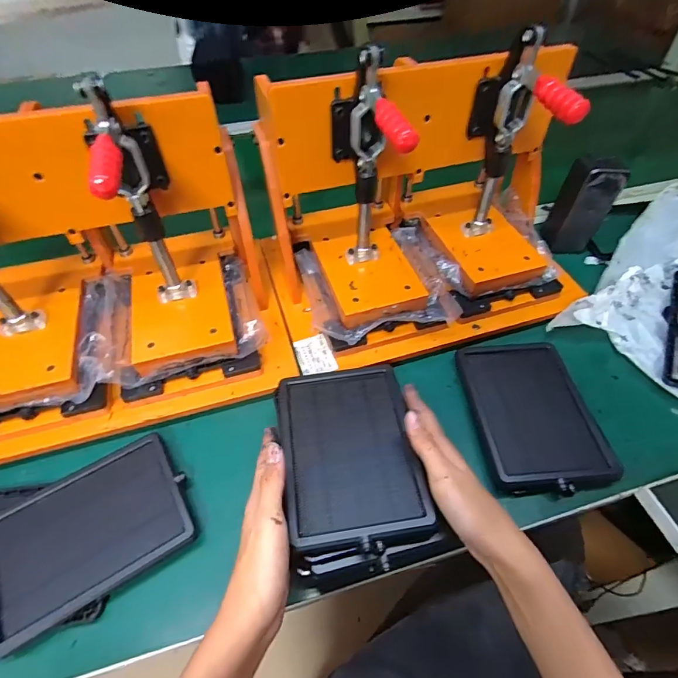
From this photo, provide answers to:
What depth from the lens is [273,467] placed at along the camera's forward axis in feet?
1.013

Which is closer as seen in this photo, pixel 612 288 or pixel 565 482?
pixel 565 482

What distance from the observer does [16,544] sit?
1.192 feet

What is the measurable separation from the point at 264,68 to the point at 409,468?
4.515 ft

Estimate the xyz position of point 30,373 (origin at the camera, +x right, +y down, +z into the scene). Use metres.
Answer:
(-0.306, 0.035, 0.411)

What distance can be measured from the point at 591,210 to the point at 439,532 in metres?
0.470

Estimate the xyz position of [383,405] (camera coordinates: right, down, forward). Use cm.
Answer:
(4.3, 6.4, 40.0)

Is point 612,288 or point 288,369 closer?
point 288,369

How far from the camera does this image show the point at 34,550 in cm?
36.2

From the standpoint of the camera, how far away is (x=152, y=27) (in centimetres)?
217.2

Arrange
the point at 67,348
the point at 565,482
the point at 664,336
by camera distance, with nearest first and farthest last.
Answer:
the point at 565,482, the point at 67,348, the point at 664,336

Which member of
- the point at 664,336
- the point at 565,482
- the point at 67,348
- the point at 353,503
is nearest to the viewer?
the point at 353,503

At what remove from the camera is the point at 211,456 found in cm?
44.8

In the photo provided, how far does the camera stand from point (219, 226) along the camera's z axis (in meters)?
0.533

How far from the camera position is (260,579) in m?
0.271

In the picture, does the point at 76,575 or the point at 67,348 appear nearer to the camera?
the point at 76,575

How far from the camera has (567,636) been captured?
27.8cm

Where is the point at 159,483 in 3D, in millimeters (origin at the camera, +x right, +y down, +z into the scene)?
(-170, 137, 392)

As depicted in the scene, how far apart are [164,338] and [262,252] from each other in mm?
205

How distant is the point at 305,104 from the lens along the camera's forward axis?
39.5cm

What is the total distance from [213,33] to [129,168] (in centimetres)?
106.5

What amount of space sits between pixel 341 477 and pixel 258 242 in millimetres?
378

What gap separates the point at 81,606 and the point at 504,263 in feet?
1.765
